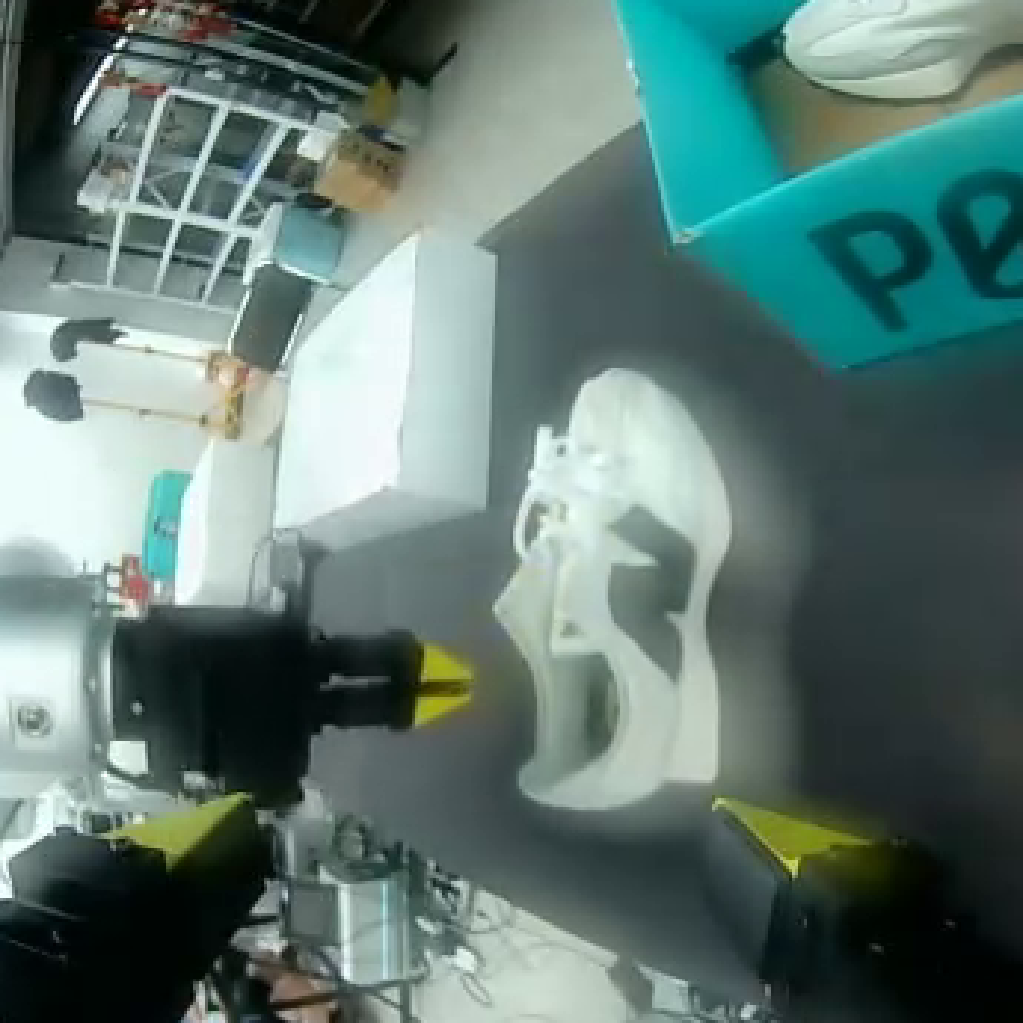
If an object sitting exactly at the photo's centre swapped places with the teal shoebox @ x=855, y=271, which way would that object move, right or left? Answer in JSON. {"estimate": "right"}
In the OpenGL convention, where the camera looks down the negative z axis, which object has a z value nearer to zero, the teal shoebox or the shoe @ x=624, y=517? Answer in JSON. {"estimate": "the teal shoebox"}
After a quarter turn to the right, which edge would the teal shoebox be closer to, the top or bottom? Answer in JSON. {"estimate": "bottom"}
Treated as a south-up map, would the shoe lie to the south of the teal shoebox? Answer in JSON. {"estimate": "no"}
